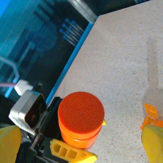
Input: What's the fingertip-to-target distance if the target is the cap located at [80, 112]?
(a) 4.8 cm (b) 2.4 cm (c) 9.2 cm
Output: (a)
